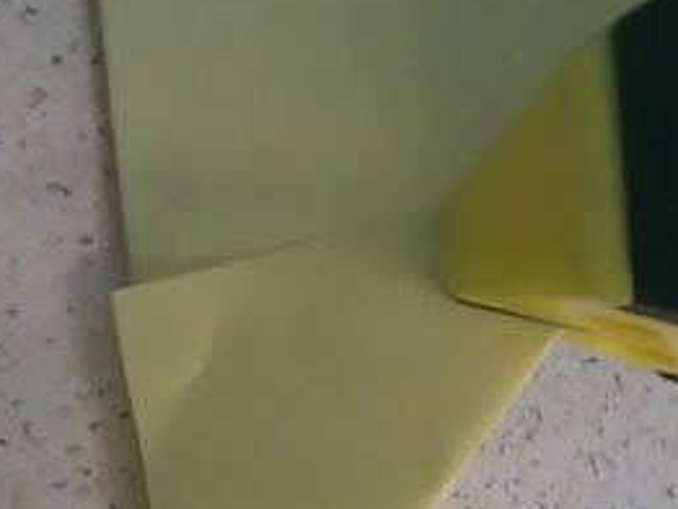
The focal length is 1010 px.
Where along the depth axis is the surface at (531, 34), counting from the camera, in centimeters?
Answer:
I'd estimate 20.9 cm.
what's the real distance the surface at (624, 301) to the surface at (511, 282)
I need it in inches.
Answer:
About 0.8 in, straight-line.
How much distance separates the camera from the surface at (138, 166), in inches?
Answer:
The camera is 7.7 in from the surface at (138, 166).
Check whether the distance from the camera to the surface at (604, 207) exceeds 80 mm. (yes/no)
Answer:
Yes.
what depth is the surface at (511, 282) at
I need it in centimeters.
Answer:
That's 14.1 cm.
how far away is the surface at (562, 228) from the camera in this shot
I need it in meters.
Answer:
That's 0.133 m.
